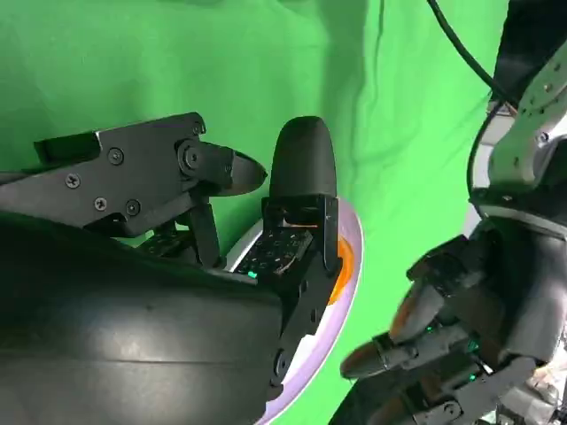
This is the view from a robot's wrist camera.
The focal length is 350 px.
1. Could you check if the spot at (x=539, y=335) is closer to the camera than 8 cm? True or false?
false
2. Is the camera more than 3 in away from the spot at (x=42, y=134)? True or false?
true
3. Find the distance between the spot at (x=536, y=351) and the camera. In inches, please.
6.8
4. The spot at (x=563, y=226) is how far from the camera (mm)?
175
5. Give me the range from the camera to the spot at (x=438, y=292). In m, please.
0.194
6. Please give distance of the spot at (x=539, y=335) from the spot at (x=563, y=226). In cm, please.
5.6
